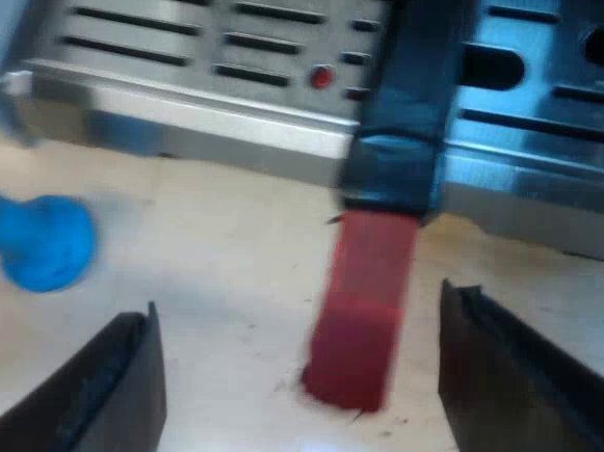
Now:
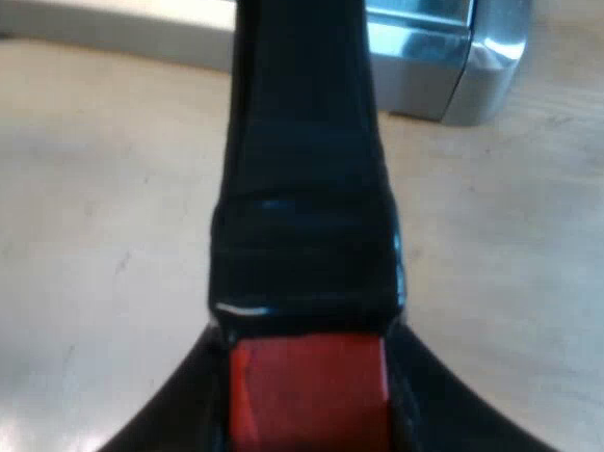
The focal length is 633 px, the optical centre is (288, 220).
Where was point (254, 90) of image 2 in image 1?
moved
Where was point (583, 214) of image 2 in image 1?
out of view
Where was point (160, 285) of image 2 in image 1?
[289, 419]
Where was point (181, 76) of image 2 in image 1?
[308, 200]
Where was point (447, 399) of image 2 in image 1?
on the gripper
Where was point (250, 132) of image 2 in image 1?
moved
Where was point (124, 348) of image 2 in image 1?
out of view
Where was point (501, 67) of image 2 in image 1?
out of view
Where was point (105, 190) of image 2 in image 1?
[234, 317]
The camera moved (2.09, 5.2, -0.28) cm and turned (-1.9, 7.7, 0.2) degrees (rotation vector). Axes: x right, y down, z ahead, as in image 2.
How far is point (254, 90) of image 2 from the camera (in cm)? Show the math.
In image 1: it moved, so can't triangulate
Estimated depth ≈ 9.8 cm
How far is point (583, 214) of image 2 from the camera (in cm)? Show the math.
In image 1: out of view, so can't triangulate
Estimated depth ≈ 29.7 cm
